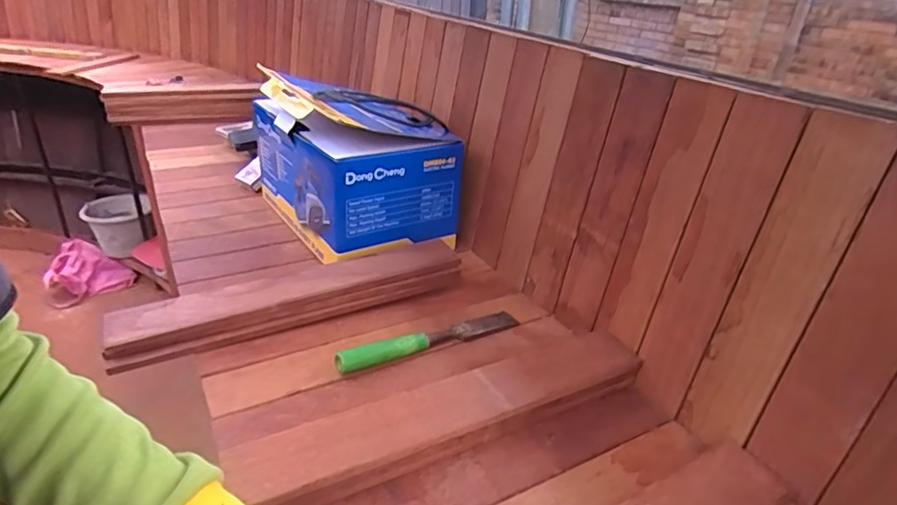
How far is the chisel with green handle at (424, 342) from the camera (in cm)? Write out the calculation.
Edge pixels: (335, 364), (514, 317)
Physical span ≈ 21.6 cm
Span in the image = √((514 − 335)² + (364 − 317)²) = 185 px
Focal length ≈ 540 px
Depth = focal length × physical span / span in the image = 540 × 21.6 / 185 = 63.0 cm
